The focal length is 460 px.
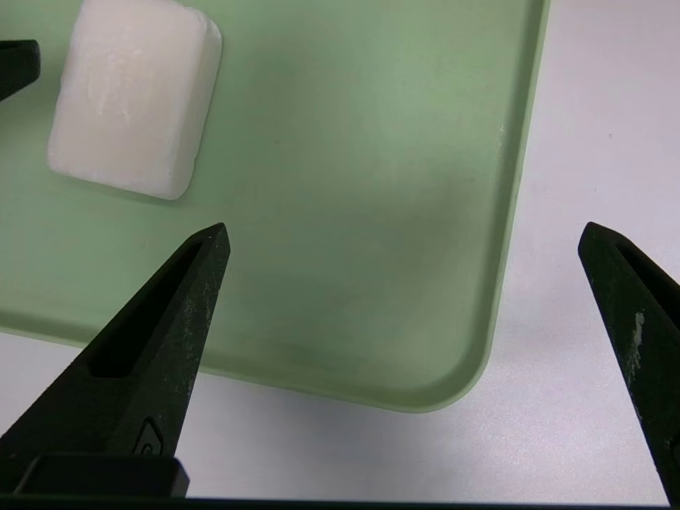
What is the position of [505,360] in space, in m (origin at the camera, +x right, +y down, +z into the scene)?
(0.077, 0.049, 0.209)

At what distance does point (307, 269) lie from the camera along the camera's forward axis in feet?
0.72

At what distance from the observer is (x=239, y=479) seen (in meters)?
0.22

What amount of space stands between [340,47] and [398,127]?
0.157 ft

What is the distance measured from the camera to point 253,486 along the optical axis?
22.2cm

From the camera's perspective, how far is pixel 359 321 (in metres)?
0.22

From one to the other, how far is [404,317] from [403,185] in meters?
0.06

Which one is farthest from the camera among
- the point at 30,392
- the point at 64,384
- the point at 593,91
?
the point at 30,392

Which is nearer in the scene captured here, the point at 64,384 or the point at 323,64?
the point at 64,384

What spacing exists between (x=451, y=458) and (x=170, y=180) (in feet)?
0.59

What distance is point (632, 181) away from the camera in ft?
0.67

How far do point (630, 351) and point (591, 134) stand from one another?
0.15 m

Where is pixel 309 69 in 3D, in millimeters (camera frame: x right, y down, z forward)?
(-14, -89, 222)

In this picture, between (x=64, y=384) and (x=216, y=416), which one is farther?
(x=216, y=416)

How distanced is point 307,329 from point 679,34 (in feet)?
0.73

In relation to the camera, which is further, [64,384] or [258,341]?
[258,341]

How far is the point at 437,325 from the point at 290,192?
9.3 centimetres

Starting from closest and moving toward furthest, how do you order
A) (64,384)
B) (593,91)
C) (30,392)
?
(64,384), (593,91), (30,392)

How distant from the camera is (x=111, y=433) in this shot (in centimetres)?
6.4

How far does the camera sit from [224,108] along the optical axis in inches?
8.92

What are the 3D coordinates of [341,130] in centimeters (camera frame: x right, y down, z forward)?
(0.1, -5.9, 21.9)

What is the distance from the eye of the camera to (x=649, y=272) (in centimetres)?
9.0

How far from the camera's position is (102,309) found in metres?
0.23
